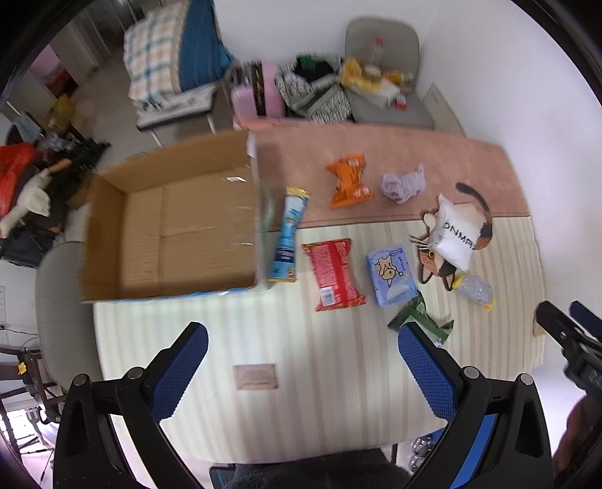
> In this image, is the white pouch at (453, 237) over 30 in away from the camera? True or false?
false
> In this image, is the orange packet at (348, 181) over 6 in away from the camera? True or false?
true
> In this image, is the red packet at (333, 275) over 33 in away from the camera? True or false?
false
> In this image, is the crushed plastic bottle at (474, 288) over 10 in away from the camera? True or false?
true
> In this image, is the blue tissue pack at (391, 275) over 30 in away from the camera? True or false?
false
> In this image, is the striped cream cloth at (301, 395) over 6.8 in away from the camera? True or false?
true
